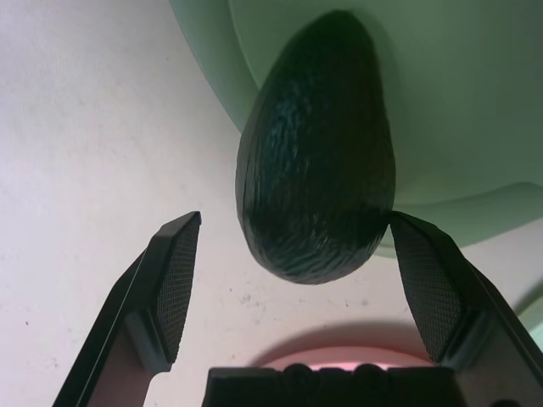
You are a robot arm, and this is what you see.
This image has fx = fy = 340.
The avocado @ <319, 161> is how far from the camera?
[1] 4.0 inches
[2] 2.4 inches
[1] 4.0 inches
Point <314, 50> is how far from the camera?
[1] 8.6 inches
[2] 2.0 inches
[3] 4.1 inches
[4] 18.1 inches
[3] 4.1 inches
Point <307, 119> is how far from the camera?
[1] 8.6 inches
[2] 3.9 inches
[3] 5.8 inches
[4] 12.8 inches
[2] 3.9 inches
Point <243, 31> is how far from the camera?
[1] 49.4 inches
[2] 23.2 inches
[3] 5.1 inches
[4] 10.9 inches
[3] 5.1 inches
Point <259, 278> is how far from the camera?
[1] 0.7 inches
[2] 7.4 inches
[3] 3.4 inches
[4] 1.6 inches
[2] 7.4 inches
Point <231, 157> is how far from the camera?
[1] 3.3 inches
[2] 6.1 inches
[2] 6.1 inches
